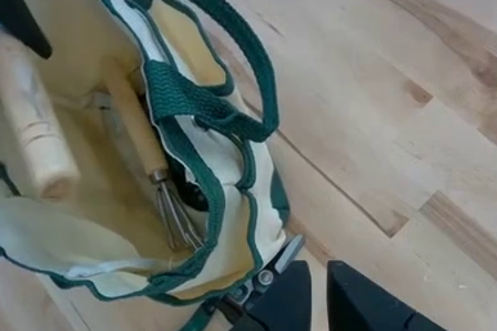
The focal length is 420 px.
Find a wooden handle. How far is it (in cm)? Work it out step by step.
Location: (25, 98)
Opposite edges: (8, 119), (50, 103)
Apparent size = √((50 - 8)² + (119 - 103)²) = 45 px
Real size ≈ 1.7 cm
Depth = focal length · real size / apparent size = 420 · 1.7 / 45 = 15.9 cm
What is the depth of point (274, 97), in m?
0.202
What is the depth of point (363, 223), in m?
0.280
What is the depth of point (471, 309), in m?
0.257
